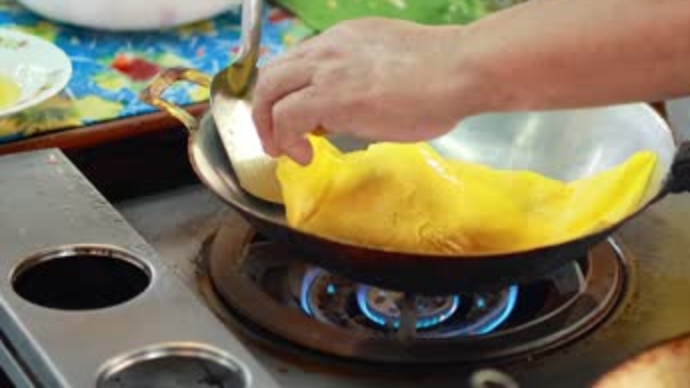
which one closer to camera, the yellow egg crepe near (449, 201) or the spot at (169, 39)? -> yellow egg crepe near (449, 201)
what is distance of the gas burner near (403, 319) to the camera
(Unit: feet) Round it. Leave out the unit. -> 4
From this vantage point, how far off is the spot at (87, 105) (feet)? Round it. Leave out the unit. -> 5
